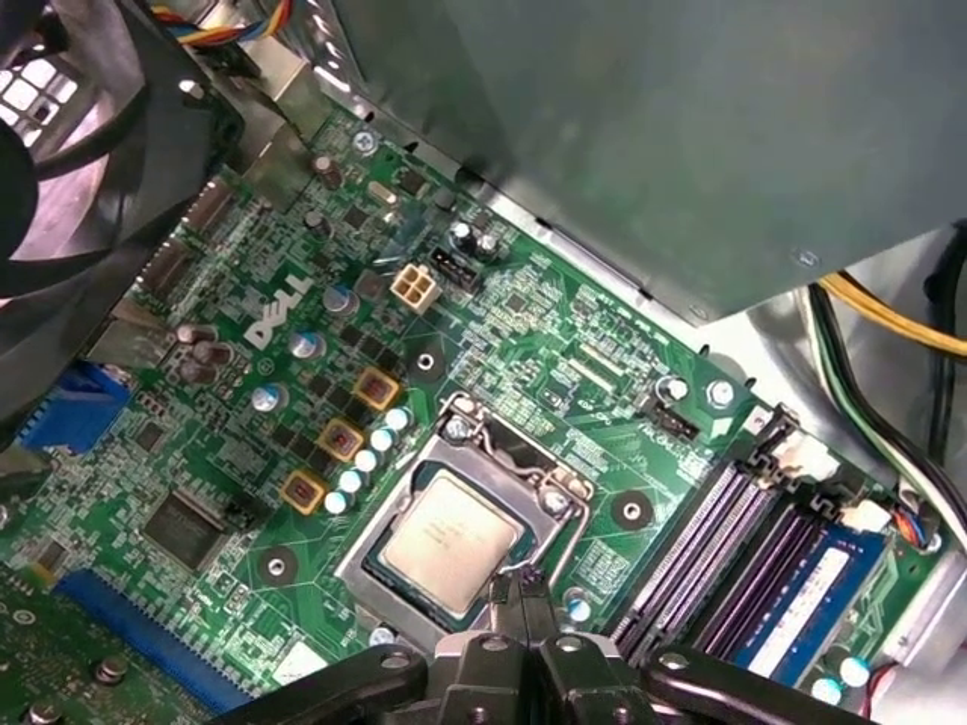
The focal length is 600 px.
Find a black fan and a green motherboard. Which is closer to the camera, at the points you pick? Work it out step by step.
Black fan: at (92, 207), depth ≈ 12.8 cm
Green motherboard: at (200, 509), depth ≈ 17.7 cm
Compare the depths: 12.8 < 17.7
Answer: black fan
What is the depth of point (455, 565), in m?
0.172
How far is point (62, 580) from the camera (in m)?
0.167
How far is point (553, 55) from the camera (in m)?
0.108
